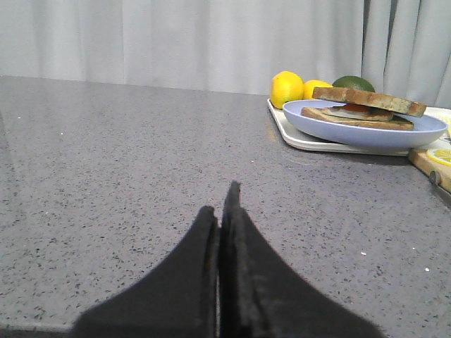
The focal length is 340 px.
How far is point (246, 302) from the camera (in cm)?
6.8
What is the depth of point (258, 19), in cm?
72.3
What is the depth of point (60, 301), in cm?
20.3
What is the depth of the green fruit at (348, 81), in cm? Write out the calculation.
Real size ≈ 6.4 cm
Opposite edges: (336, 80), (371, 85)
Apparent size = sqrt((371 - 336)^2 + (85 - 80)^2) = 35 px
Depth = focal length * real size / apparent size = 340 * 6.4 / 35 = 62.2 cm
